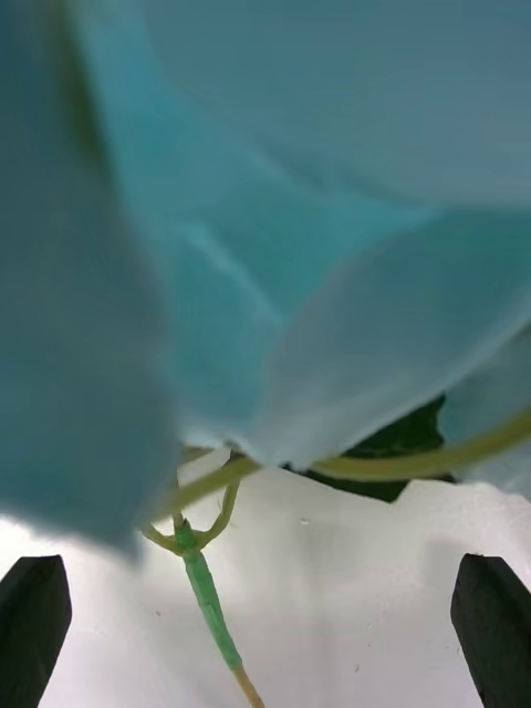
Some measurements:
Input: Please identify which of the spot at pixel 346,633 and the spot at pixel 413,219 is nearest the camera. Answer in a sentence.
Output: Pretty sure it's the spot at pixel 413,219.
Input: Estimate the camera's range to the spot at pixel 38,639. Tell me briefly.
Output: 3in.
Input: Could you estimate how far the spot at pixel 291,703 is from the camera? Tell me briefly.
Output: Roughly 6in.
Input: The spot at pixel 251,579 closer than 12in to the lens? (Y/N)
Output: Y
